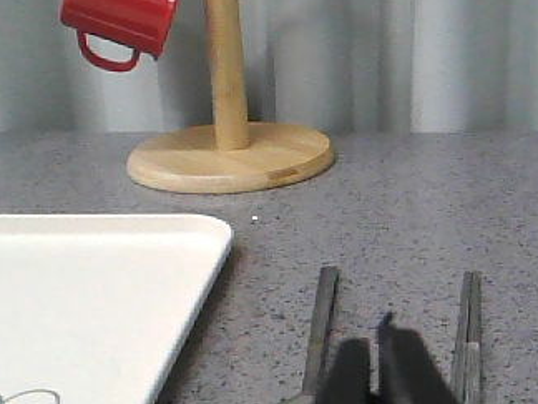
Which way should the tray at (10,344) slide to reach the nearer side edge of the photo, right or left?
left
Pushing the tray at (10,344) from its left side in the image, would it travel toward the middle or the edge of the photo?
the middle
